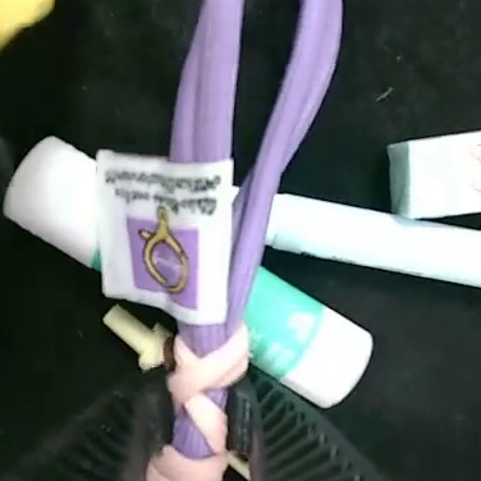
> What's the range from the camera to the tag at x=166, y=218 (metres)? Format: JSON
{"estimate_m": 0.107}
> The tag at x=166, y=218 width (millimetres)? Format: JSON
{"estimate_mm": 27}
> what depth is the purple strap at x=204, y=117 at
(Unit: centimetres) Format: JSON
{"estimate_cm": 10.0}
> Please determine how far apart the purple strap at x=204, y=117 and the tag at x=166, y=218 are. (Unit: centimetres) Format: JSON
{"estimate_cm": 1.9}
